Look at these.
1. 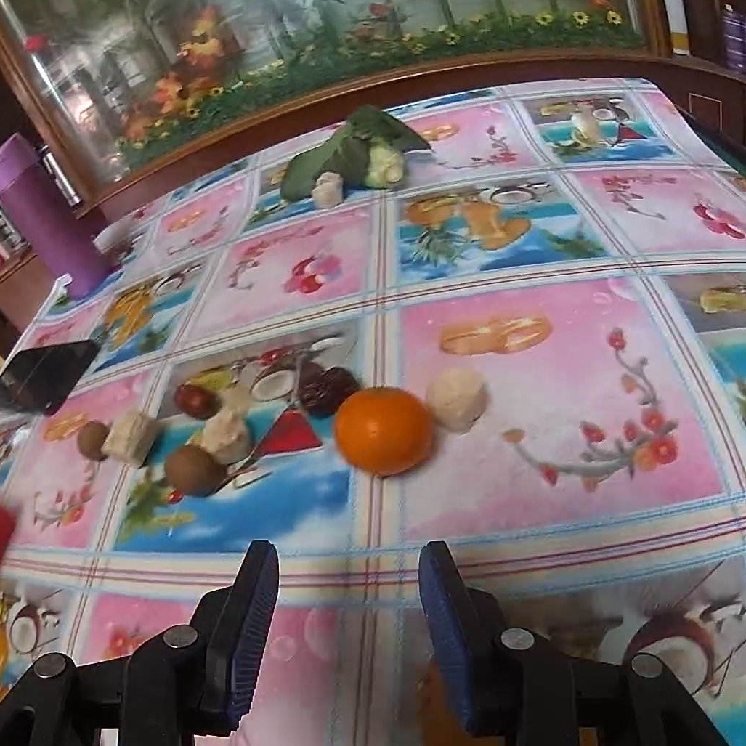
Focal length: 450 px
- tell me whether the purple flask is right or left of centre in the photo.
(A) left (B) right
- (A)
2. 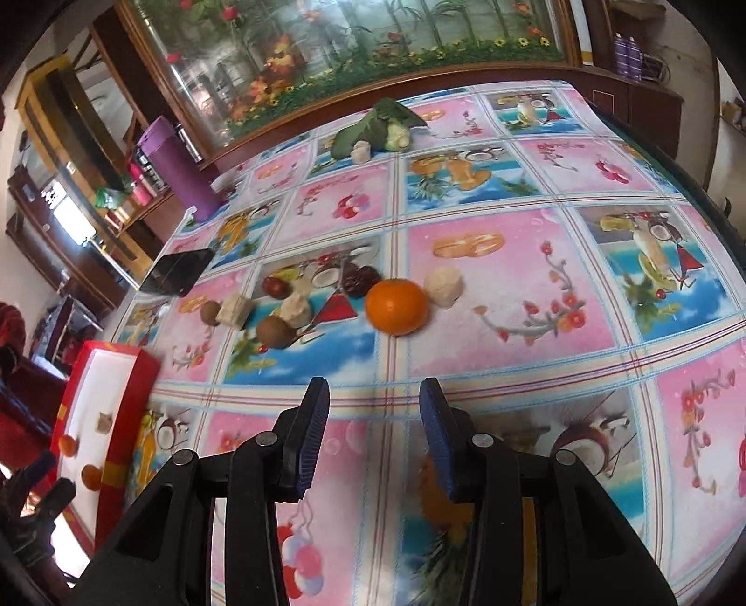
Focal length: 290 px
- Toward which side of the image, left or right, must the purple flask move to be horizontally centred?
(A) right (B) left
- (A)
